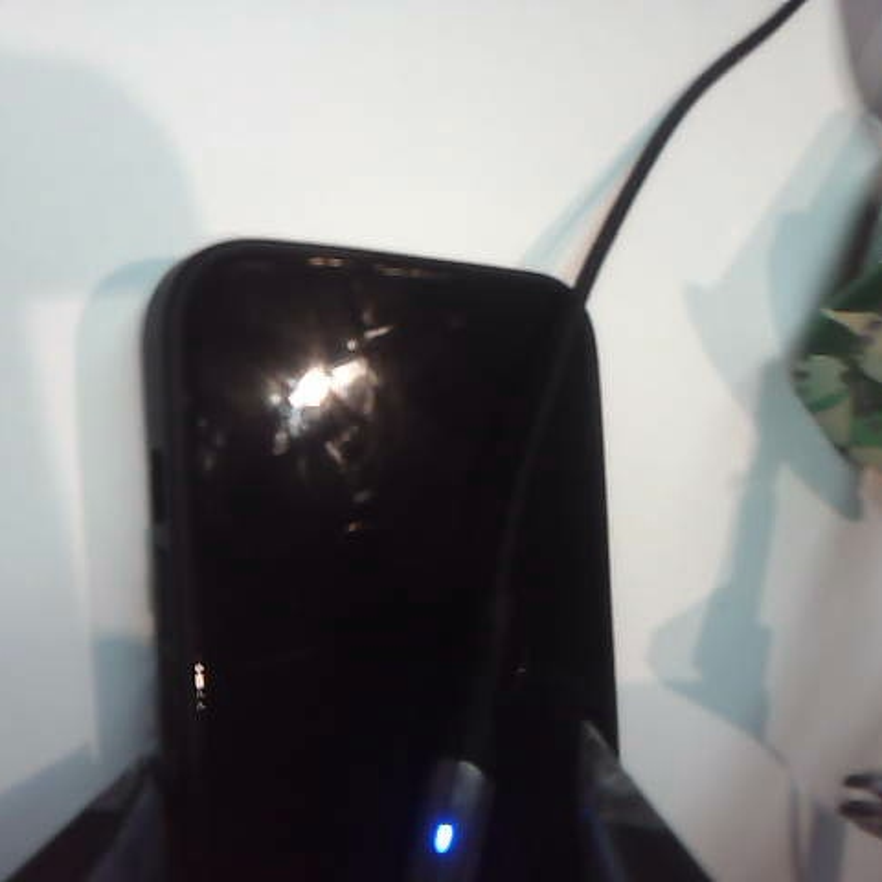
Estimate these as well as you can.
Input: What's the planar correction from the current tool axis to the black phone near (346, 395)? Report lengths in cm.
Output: Left by 0.6 cm, up by 2.8 cm
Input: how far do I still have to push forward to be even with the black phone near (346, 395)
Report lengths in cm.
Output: Approx. 4.1 cm
